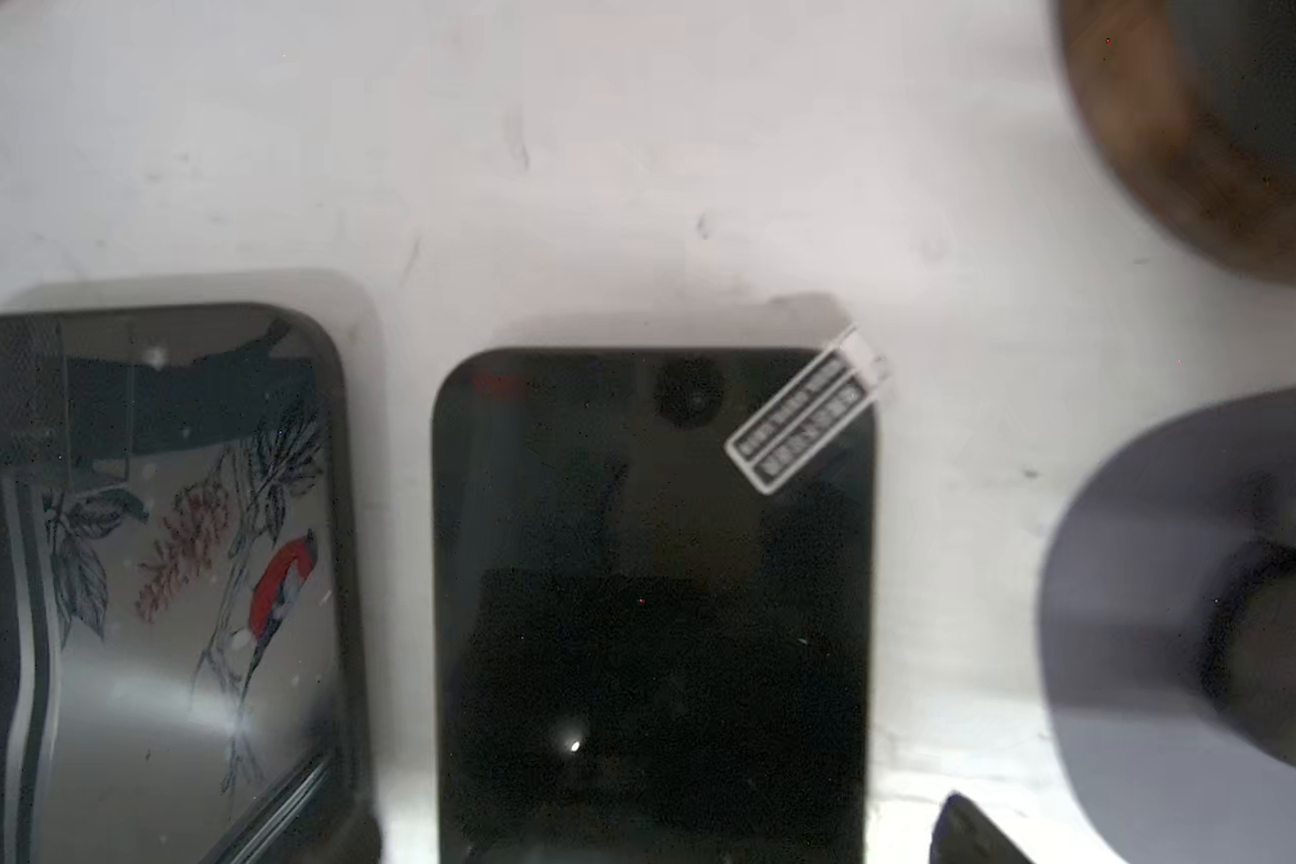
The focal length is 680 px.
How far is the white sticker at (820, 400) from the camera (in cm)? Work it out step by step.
True size ≈ 2.7 cm
Endpoints: (743, 472), (873, 353)
Apparent size = sqrt((873 - 743)^2 + (472 - 353)^2) = 176 px
Depth = focal length * true size / apparent size = 680 * 2.7 / 176 = 10.4 cm
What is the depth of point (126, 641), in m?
0.114
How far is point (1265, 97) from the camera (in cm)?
10.1
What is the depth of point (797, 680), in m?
0.111
